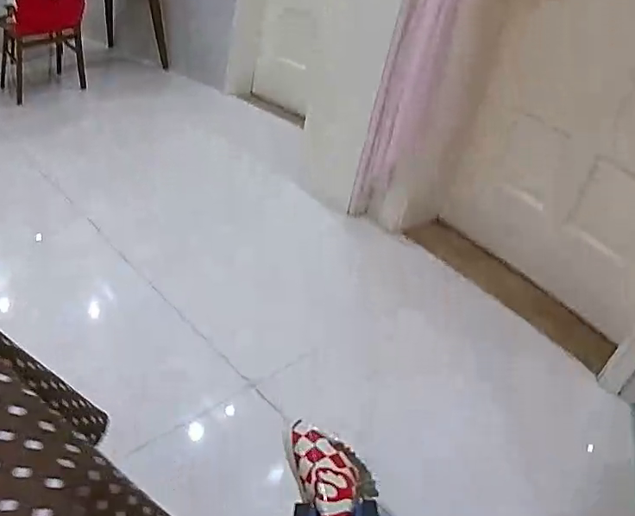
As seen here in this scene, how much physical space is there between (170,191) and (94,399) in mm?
927

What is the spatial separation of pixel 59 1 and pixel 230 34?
89.8cm

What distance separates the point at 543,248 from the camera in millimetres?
1661

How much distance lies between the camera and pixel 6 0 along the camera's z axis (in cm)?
308.2

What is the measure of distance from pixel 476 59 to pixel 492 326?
82.8 centimetres

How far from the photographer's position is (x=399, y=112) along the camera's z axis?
1565mm

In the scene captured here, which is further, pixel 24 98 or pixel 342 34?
pixel 24 98

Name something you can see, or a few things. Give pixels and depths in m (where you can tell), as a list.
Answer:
- white floor (171,259): 1.445 m
- red-and-white checked wrapper (330,500)

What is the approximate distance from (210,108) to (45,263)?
142.5 centimetres

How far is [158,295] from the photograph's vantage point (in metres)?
1.308

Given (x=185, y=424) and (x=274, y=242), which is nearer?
(x=185, y=424)

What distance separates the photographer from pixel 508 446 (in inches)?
43.10

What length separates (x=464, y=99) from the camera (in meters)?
1.621

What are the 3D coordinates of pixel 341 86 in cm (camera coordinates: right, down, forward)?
(7.2, -56.0, 166.5)

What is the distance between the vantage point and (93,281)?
4.296 feet

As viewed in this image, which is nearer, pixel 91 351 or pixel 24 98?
pixel 91 351

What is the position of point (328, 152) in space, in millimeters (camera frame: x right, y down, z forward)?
(35, -363, 1794)

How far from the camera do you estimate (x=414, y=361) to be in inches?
50.23
